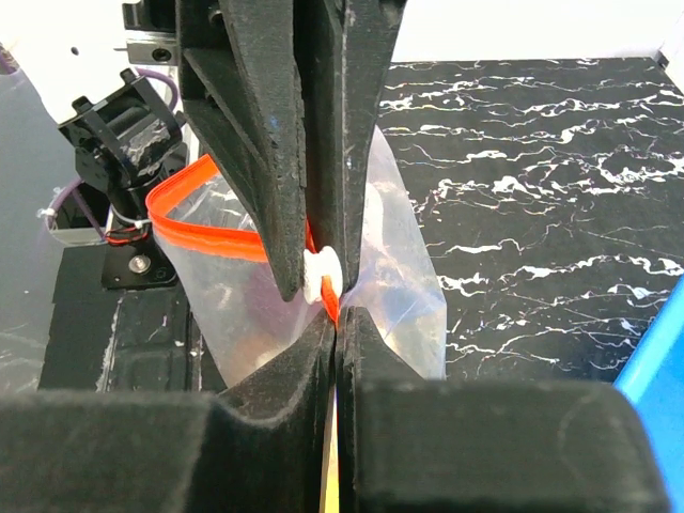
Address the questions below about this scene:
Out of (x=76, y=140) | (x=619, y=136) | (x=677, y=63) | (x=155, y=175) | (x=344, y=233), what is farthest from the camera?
(x=677, y=63)

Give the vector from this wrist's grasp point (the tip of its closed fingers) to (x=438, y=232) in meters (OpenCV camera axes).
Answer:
(0.107, -0.045, 0.354)

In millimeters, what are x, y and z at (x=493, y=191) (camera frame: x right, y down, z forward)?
(180, -77, 542)

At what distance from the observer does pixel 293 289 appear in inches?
5.23

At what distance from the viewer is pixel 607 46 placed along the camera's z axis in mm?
730

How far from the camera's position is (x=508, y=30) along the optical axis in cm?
69.5

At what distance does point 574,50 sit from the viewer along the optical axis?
0.72 meters

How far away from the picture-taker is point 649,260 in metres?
0.49

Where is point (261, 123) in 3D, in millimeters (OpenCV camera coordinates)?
(-19, -32, 114)

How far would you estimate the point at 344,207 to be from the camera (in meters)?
0.12

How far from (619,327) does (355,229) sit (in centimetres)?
42.4

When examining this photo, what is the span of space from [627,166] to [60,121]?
0.63 meters

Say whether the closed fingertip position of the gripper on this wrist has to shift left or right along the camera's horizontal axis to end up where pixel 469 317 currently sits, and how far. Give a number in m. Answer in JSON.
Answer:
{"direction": "right", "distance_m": 0.125}

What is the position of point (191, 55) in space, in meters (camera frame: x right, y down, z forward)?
(-0.043, -0.058, 0.137)

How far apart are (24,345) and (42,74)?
22.8 centimetres

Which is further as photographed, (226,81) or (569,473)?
(226,81)

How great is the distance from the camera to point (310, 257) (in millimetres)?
130

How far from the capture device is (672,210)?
1.763 ft

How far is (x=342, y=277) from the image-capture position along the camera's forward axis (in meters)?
0.13

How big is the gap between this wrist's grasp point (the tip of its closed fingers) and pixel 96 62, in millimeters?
335

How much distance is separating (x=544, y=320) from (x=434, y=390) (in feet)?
1.50

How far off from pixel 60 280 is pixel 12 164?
18.6cm

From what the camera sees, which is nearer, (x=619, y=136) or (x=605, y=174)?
(x=605, y=174)

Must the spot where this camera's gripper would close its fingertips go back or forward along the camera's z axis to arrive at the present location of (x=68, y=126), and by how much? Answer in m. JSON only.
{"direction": "forward", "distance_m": 0.228}

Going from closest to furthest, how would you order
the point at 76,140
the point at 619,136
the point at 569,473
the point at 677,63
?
the point at 569,473 → the point at 76,140 → the point at 619,136 → the point at 677,63

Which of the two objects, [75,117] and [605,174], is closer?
[75,117]

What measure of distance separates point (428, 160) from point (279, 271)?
0.47 meters
